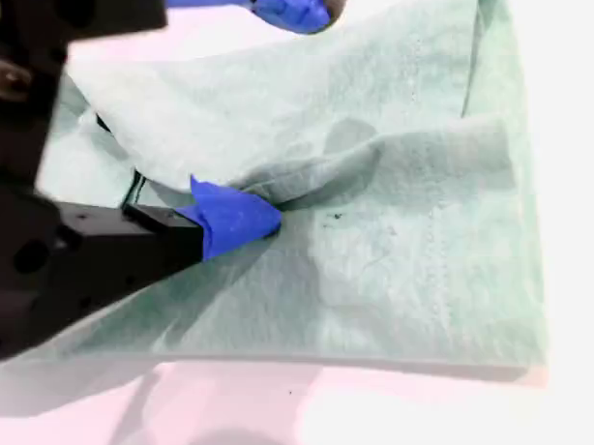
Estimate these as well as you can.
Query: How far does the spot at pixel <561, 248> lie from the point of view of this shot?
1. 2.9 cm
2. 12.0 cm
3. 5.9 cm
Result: 2.
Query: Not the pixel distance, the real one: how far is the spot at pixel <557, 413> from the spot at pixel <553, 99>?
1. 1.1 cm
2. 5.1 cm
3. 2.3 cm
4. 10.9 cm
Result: 4.
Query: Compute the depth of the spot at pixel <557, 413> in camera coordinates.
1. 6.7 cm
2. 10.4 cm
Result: 2.
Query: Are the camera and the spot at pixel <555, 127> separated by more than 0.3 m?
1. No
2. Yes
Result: 1.
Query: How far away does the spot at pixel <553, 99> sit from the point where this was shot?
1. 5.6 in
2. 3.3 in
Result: 1.
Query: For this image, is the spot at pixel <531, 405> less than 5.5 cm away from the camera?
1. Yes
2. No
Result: 2.
